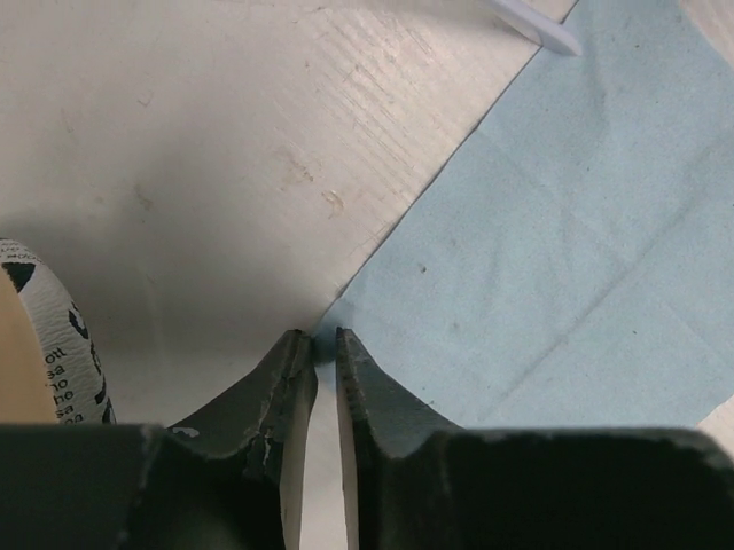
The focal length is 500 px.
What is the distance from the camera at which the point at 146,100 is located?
0.12 meters

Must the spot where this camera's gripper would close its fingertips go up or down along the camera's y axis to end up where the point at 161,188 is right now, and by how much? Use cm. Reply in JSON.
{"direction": "up", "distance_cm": 4.3}

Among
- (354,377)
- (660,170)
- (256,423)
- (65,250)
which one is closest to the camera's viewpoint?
(256,423)

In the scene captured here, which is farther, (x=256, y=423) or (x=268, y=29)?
(x=268, y=29)

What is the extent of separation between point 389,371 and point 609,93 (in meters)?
0.10

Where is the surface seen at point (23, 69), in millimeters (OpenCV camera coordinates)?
(-84, -50, 114)

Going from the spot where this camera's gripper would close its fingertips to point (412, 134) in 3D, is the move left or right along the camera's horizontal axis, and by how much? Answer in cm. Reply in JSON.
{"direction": "right", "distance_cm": 2.6}

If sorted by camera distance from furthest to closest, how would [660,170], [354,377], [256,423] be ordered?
[660,170], [354,377], [256,423]

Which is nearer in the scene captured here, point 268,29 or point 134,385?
point 268,29

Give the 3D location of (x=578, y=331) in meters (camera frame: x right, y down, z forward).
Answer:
(0.068, 0.018, 0.166)

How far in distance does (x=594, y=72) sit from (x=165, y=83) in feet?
0.37

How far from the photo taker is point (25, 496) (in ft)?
0.10

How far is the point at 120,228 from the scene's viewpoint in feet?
0.43

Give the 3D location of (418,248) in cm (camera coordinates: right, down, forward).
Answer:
(1.4, -0.8, 14.7)

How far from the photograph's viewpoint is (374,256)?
0.478ft

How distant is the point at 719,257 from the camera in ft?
0.54

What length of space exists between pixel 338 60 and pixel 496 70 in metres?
0.04

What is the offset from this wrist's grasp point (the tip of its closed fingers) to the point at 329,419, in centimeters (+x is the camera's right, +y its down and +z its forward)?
(0.1, 2.8, 1.4)

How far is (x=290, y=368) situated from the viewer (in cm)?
10.9

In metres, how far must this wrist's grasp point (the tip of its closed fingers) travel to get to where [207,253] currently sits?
0.04

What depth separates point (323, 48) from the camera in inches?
4.91

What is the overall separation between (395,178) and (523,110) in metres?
0.04

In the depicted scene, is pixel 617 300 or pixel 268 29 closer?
pixel 268 29

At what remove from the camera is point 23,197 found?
123 millimetres

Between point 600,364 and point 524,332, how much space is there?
3.2 centimetres

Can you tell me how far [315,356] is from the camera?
0.15 m

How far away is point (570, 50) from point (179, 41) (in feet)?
0.33
